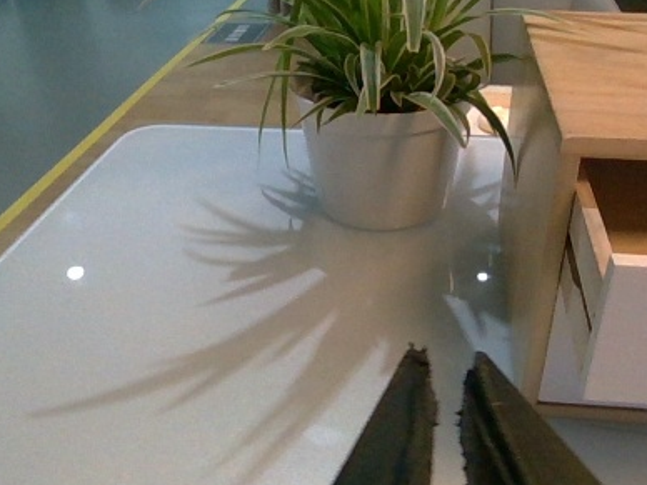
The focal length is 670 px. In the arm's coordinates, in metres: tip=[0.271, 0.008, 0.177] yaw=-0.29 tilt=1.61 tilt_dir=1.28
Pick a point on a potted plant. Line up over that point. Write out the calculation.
Potted plant: at (381, 74)
Spot straight below the gripper: below the picture
Gap right in the picture ~ -0.004 m
Gap up in the picture ~ 0.416 m
Picture right, in the arm's axes = (cos(yaw), sin(yaw)) = (cos(-0.29), sin(-0.29)) = (0.958, -0.286)
Picture up, in the arm's axes = (-sin(yaw), cos(yaw)) = (0.286, 0.958)
Move = gap right * picture right + gap up * picture up = -0.004 * (0.958, -0.286) + 0.416 * (0.286, 0.958) = (0.115, 0.400) m
Goal = tip + move = (0.271, 0.008) + (0.115, 0.400) = (0.386, 0.408) m
Distance to move = sqrt(0.115**2 + 0.400**2) = 0.416 m
Lined up to begin with (within 0.02 m)? 0.416 >= 0.02, so no
